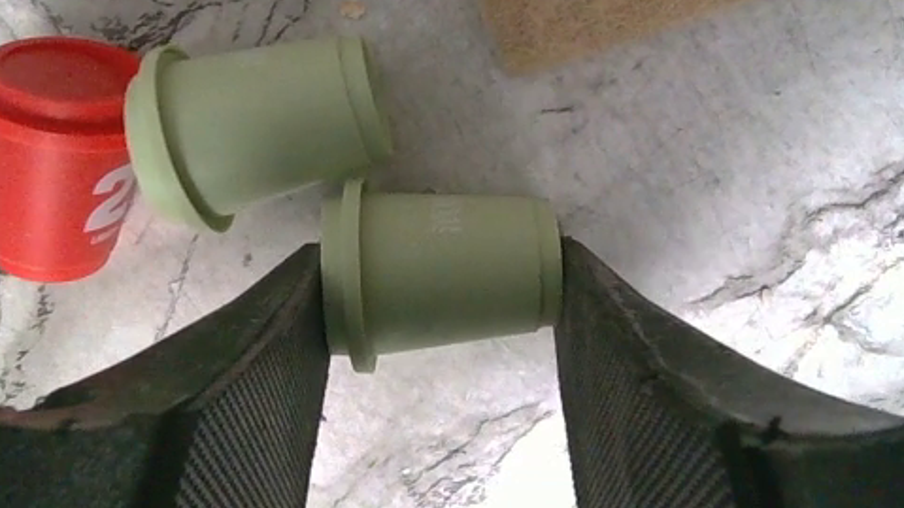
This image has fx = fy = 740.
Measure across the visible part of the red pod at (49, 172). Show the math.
Actual span ≈ 4.8 cm
Edges: (49, 38), (49, 280)
Span in pixels = 280 − 38 = 242 px
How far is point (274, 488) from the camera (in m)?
0.096
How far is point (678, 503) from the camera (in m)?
0.070
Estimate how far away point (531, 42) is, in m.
0.142
